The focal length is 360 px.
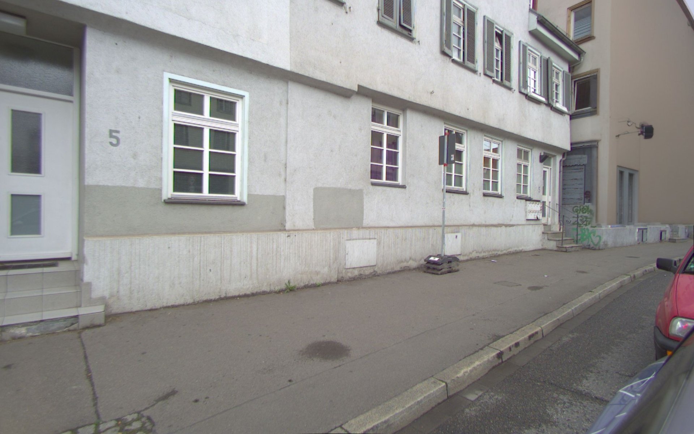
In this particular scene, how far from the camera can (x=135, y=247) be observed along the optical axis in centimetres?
451

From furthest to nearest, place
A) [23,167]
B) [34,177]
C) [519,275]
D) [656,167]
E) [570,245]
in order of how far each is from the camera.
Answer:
[656,167] → [570,245] → [519,275] → [23,167] → [34,177]

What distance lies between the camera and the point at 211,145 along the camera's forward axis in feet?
17.7

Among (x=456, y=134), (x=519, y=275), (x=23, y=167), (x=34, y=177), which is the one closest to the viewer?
(x=34, y=177)

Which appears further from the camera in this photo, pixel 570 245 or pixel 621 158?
pixel 621 158

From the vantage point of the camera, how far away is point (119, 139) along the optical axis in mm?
4513

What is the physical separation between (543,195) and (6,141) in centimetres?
1397

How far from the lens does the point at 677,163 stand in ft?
53.9

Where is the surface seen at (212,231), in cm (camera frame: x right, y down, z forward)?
(-191, 26, 528)

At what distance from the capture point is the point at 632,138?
14094mm

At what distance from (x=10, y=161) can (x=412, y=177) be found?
6.82 metres

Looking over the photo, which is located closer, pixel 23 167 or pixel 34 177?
pixel 34 177

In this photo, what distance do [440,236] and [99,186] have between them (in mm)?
6857

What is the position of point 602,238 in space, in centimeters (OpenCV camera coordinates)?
(958, 89, 1323)

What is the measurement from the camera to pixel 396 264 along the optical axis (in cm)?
766

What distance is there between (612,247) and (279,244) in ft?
42.6

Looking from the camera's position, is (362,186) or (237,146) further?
(362,186)

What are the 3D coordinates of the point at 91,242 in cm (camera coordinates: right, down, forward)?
(-294, 33, 420)

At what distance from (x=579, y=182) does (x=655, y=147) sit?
3.91 metres

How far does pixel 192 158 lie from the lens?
17.0ft

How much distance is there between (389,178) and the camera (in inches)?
324

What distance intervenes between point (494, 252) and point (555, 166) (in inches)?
221

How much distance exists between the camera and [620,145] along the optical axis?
13.5m
